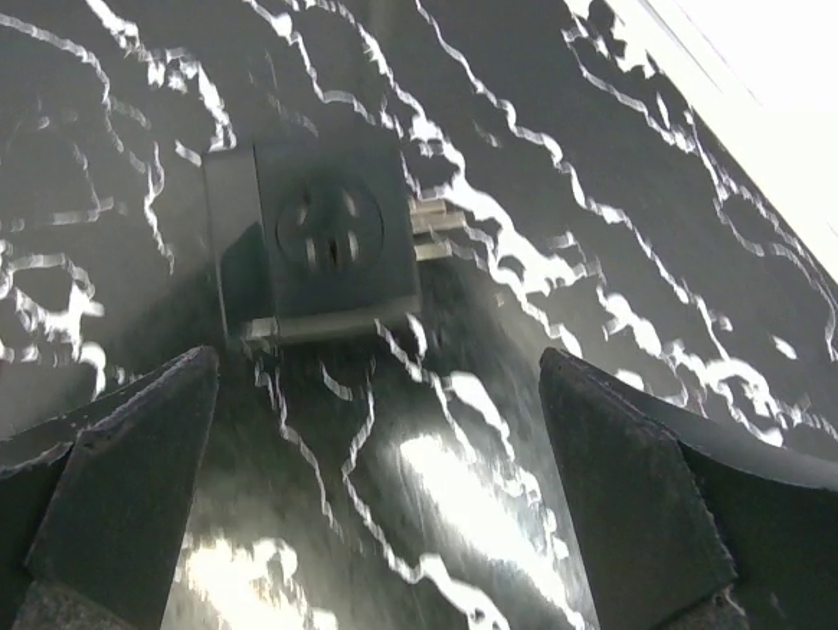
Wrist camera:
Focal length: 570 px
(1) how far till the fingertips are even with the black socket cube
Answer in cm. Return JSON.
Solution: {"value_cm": 4}
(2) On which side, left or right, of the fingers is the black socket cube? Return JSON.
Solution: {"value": "left"}
